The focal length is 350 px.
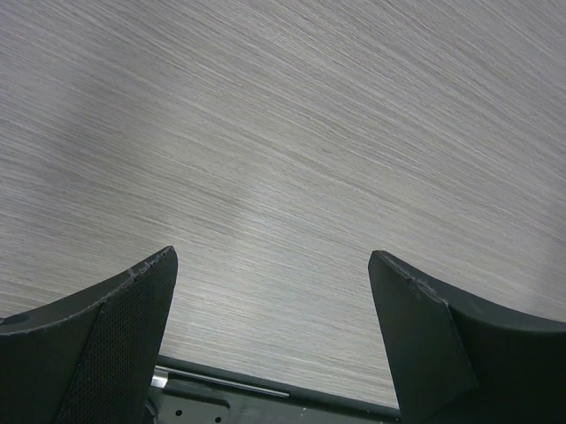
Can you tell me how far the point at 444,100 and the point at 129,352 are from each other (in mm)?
417

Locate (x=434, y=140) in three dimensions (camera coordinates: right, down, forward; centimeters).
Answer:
(17.5, -8.5, 40.2)

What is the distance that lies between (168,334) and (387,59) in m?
0.36

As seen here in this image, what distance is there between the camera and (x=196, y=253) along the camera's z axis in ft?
1.08

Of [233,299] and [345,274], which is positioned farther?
[345,274]

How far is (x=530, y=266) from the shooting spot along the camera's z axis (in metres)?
0.47

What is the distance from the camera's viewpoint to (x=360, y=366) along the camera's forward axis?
39.7cm

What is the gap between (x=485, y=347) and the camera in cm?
6.8

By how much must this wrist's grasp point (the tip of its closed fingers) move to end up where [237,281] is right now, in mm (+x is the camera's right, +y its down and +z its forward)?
(-42, 48, 194)

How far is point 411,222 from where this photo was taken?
1.318ft

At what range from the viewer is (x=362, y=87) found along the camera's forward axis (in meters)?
0.37

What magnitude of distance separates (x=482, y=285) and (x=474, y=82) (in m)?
0.25

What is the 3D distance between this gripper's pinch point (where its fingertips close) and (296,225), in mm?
209

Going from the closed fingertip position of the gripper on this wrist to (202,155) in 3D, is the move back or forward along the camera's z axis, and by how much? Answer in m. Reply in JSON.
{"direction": "forward", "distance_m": 0.174}

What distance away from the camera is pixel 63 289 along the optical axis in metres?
0.30

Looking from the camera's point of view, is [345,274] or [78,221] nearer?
[78,221]

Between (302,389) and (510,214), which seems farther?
(510,214)

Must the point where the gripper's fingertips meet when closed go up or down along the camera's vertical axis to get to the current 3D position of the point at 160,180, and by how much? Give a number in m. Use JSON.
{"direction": "up", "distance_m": 0.048}

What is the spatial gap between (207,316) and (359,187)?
0.21 m

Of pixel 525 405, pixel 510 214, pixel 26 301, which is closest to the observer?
pixel 525 405

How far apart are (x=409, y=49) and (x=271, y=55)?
0.16 m

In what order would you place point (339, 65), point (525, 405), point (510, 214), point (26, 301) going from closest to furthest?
point (525, 405), point (26, 301), point (339, 65), point (510, 214)

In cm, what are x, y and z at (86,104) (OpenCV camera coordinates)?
(-16.7, -9.2, 29.0)

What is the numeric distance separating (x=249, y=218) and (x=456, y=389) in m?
0.28

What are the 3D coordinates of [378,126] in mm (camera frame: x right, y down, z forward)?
(103, -95, 377)

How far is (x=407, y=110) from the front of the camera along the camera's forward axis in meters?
0.39

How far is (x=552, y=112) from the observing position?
0.46 metres
